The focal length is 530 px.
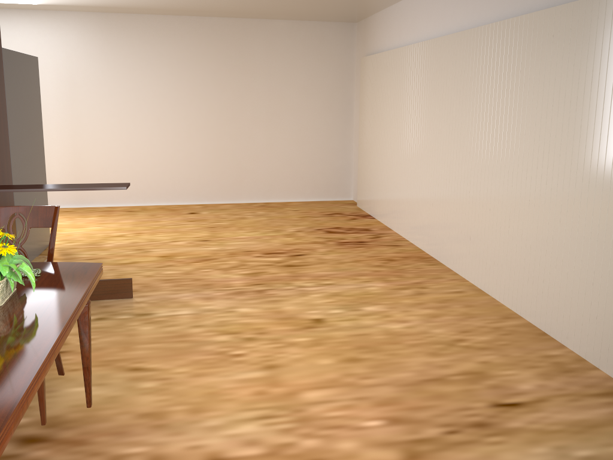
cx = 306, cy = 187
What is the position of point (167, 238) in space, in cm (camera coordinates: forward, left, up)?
(538, 141, -51)

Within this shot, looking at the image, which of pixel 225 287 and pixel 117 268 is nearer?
pixel 225 287

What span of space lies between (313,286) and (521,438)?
2.01 metres

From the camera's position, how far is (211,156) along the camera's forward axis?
7.13 meters

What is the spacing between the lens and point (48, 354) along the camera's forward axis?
131 centimetres

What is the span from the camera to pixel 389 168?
5.88m

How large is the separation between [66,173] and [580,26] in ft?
19.9

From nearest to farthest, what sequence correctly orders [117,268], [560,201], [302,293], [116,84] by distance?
1. [560,201]
2. [302,293]
3. [117,268]
4. [116,84]

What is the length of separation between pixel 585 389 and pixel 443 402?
75cm

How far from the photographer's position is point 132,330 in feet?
10.5

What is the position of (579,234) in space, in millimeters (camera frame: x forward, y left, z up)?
(2934, -1515, -260)

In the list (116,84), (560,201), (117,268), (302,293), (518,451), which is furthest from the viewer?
(116,84)

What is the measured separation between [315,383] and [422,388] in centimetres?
53

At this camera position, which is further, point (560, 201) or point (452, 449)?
point (560, 201)

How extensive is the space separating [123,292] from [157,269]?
2.19 feet

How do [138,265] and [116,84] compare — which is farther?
[116,84]

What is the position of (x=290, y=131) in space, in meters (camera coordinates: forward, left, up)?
(7.28, 0.22, 0.77)

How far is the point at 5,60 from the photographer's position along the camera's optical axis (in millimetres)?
4022

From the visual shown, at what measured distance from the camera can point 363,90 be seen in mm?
6744

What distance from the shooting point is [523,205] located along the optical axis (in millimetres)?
3443

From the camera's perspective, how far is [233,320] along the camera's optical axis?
133 inches

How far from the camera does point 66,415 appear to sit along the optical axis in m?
2.35

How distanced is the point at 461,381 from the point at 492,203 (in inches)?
60.7
